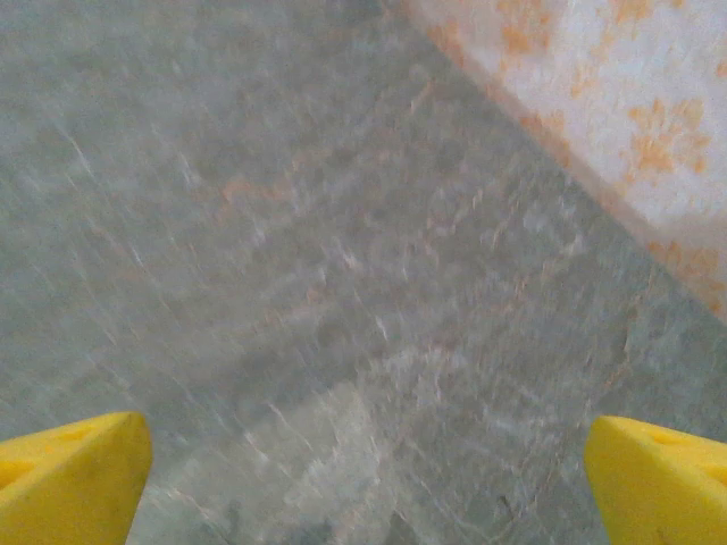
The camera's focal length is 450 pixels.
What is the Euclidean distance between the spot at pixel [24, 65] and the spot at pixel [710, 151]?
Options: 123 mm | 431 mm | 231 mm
431 mm
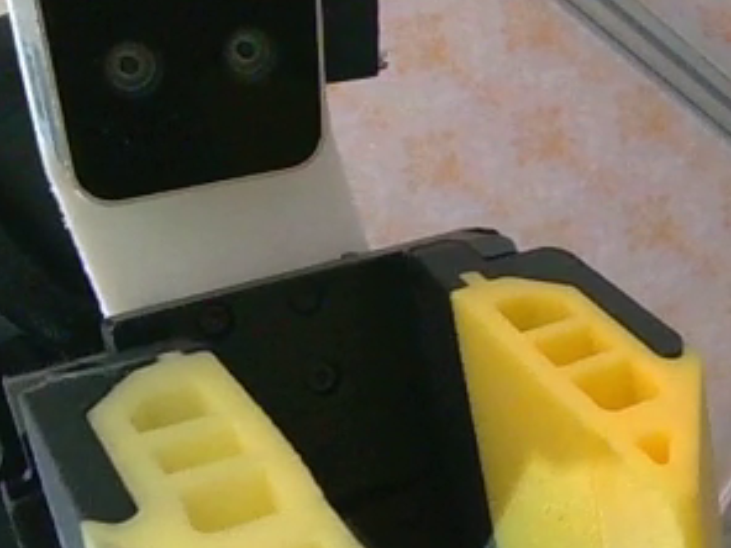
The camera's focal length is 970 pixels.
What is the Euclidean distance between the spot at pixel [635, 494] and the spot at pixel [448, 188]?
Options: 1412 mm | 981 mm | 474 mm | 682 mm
682 mm
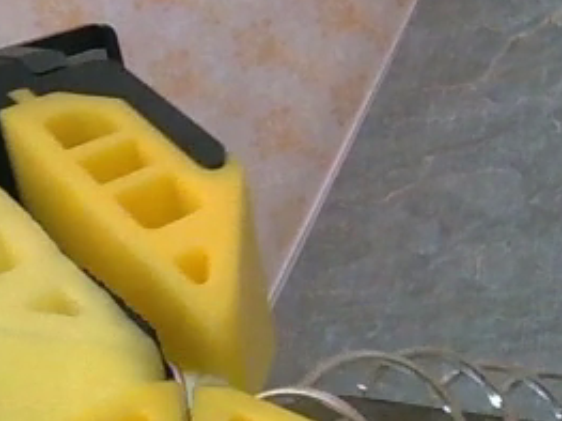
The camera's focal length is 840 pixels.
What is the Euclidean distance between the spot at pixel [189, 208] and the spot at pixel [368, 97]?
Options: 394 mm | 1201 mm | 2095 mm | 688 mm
688 mm
